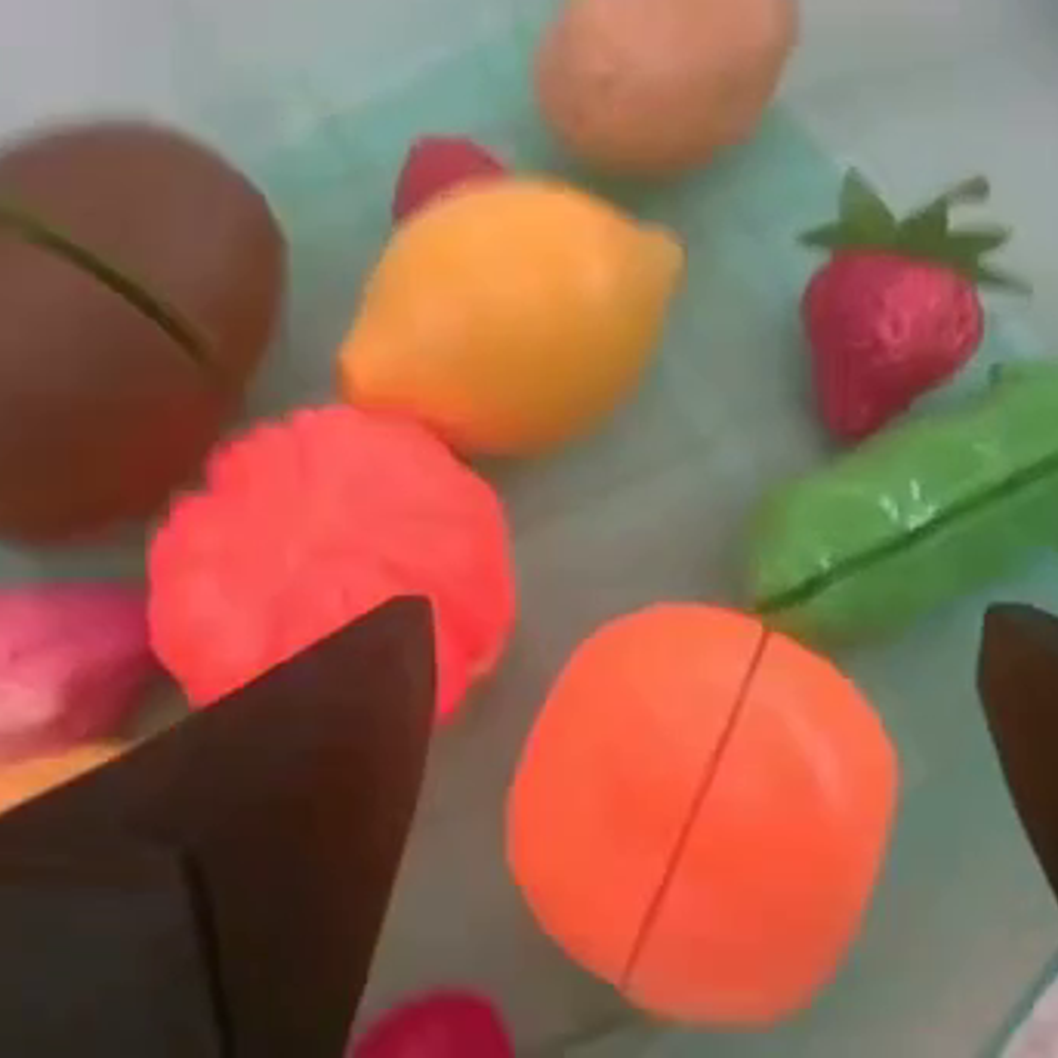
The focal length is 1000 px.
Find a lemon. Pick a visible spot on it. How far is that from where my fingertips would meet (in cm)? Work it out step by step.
Where the fingertips would meet: at (708, 662), depth ~ 10.9 cm
Lemon: at (522, 285), depth ~ 15.0 cm
Forward = object depth - fingertip depth = 15.0 - 10.9 = 4.1 cm
Right of the fingertips ~ -2.4 cm
Down from the fingertips ~ -5.0 cm
Distance = sqrt(forward**2 + right**2 + down**2) = sqrt(4.1**2 + (-2.4)**2 + (-5.0)**2) = 6.9 cm
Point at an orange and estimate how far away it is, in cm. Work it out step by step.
Position in the image: (698, 815)
Edges: (617, 984), (790, 639)
Apparent size = sqrt((790 - 617)**2 + (984 - 639)**2) = 386 px
True size ~ 4.7 cm
Depth = focal length * true size / apparent size = 1000 * 4.7 / 386 = 12.2 cm
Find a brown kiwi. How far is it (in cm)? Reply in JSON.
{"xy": [53, 337], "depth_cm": 12.6}
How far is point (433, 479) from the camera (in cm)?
14.3
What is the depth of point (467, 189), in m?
0.157
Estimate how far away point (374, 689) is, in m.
0.086
